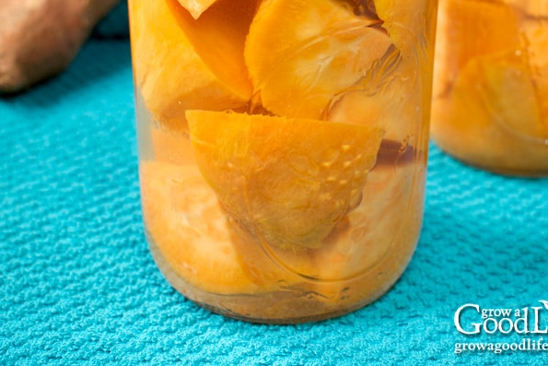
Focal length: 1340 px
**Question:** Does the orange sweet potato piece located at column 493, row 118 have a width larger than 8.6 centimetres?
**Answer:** No

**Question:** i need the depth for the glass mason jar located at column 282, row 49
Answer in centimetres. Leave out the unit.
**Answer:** 34.0

